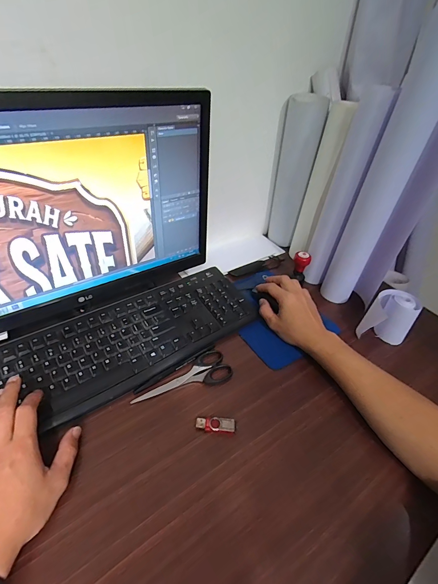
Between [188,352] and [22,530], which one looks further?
[188,352]

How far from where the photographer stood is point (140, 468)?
375 mm

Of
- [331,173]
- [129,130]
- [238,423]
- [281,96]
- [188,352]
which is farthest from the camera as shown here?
[281,96]

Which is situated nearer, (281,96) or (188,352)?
(188,352)

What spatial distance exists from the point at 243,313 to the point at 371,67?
1.792ft

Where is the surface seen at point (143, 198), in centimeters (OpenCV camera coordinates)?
(-10.7, -13.2, 43.2)

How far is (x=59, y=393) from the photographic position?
0.41m

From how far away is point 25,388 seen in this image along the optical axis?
40.2 centimetres

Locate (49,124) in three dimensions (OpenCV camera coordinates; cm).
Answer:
(-18.0, -17.7, 32.3)

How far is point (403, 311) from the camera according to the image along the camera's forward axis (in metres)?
0.53

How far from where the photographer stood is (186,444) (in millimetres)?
395

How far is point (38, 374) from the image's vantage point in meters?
0.42

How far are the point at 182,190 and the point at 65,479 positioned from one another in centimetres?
40.1

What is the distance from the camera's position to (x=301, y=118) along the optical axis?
0.60m

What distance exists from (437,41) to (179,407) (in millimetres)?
645

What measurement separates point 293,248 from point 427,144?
352 mm

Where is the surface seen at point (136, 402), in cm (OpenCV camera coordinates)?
(-11.6, 15.6, 43.2)

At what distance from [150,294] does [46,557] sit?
0.37 metres

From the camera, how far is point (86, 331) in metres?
0.48

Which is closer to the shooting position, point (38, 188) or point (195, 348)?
point (38, 188)

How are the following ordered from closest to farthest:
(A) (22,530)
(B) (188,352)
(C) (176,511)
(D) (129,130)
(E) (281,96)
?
(A) (22,530)
(C) (176,511)
(D) (129,130)
(B) (188,352)
(E) (281,96)

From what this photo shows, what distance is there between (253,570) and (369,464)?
0.19 metres

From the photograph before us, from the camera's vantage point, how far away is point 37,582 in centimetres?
28.2
